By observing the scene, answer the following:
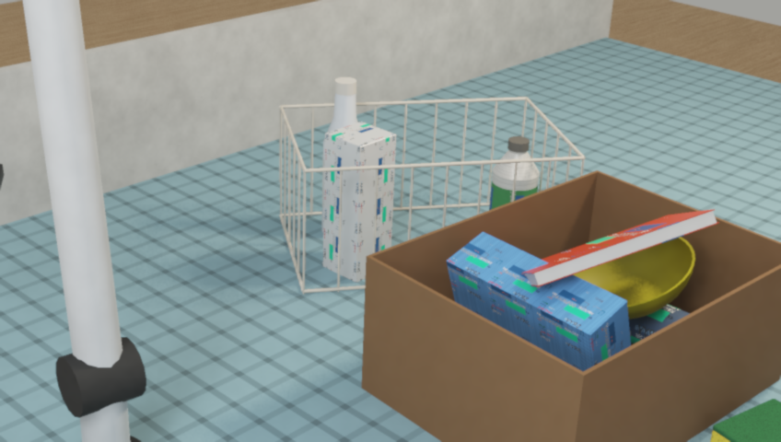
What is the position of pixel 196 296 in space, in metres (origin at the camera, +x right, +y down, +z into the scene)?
(-0.252, 0.099, 1.465)

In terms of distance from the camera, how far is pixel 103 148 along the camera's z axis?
171.9 centimetres

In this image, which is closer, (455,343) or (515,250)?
(455,343)

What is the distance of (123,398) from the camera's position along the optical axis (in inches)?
41.72

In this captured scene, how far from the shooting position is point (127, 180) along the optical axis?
177.2 cm

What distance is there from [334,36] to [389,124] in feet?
0.632

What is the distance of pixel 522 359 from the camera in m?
1.075

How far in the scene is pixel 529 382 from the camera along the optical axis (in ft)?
3.534

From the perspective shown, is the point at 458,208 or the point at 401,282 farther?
the point at 458,208

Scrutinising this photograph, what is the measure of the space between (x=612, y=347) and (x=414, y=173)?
0.754 metres

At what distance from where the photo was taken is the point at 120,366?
1.050 m

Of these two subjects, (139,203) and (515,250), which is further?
(139,203)

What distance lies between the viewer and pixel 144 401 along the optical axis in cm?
124.8

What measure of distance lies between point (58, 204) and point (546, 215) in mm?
649

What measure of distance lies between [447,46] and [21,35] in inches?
129.67

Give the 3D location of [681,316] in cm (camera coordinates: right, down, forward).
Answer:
(33.5, 10.9, 129.2)

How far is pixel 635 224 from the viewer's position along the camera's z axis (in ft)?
4.711
